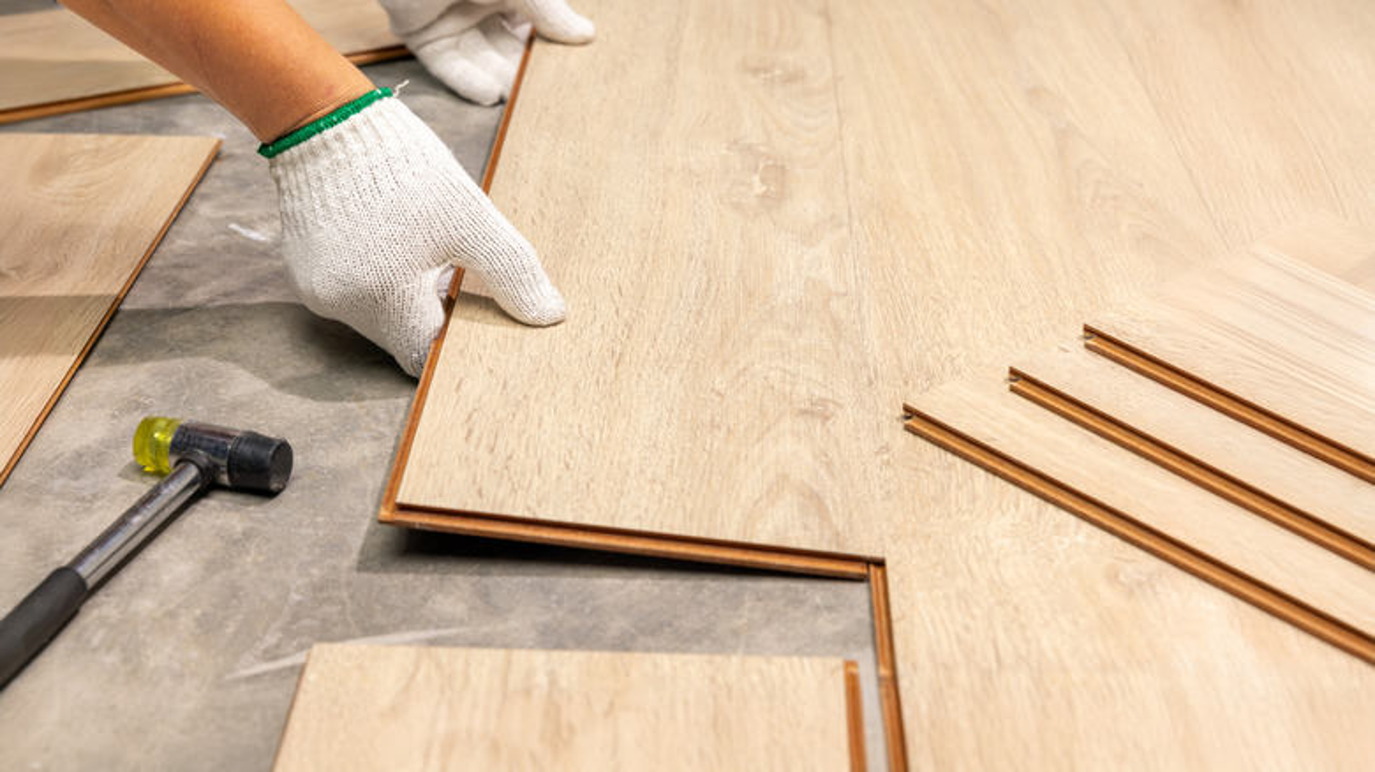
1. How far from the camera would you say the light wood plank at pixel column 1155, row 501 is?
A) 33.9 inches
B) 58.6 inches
A)
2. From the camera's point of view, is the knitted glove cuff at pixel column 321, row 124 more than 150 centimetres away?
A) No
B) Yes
A)
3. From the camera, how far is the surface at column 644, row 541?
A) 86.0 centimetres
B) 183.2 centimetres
A)
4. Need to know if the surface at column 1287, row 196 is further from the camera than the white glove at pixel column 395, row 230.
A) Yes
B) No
A)
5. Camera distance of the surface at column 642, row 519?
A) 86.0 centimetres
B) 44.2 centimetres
A)
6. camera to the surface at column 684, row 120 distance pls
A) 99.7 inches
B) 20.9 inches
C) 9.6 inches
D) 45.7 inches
D)
